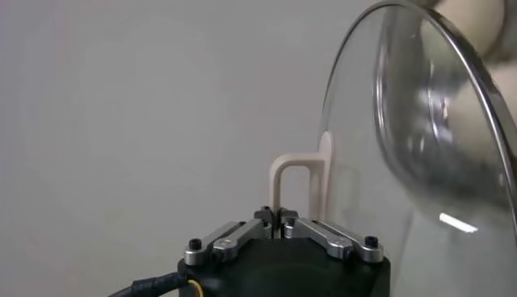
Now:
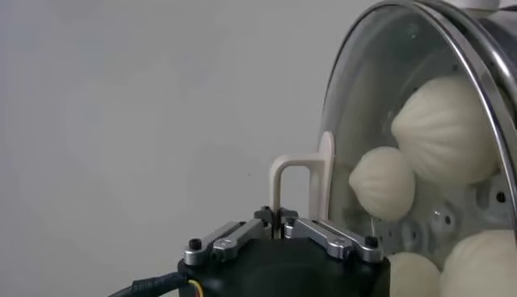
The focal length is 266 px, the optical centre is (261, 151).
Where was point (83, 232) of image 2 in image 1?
[112, 140]
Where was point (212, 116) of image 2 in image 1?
[252, 21]
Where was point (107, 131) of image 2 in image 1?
[143, 32]
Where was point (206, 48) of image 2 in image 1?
out of view
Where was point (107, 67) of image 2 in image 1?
out of view
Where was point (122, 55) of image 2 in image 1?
out of view
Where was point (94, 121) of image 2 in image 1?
[130, 21]
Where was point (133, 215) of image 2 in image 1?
[164, 125]
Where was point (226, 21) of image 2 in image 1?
out of view
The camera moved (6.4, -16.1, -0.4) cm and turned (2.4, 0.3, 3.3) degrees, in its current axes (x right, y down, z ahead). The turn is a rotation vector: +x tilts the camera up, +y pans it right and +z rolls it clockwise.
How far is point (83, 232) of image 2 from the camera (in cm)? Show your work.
Match in image 1: (112, 140)
Lens distortion: small
Corrected for the turn = (112, 140) rotated by (-2.4, -0.3, -3.3) degrees = (110, 160)
Shift in y = 160 - 232 = -72 px
Pixels from centre = 160 - 151 = 9 px
Depth = (focal length · move down - pixels from centre · move ahead) / shift = (266 · (-16.1) - 9 · (-0.4)) / (-72) = (-4282.6 - (-3.6)) / (-72) = -4279 / (-72) = 59.4 cm
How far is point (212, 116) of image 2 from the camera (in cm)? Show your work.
Match in image 1: (252, 21)
Lens distortion: small
Corrected for the turn = (252, 21) rotated by (-2.4, -0.3, -3.3) degrees = (244, 35)
Shift in y = 35 - 116 = -81 px
Pixels from centre = 35 - 151 = -116 px
Depth = (focal length · move down - pixels from centre · move ahead) / shift = (266 · (-16.1) - (-116) · (-0.4)) / (-81) = (-4282.6 - 46.4) / (-81) = -4329 / (-81) = 53.4 cm
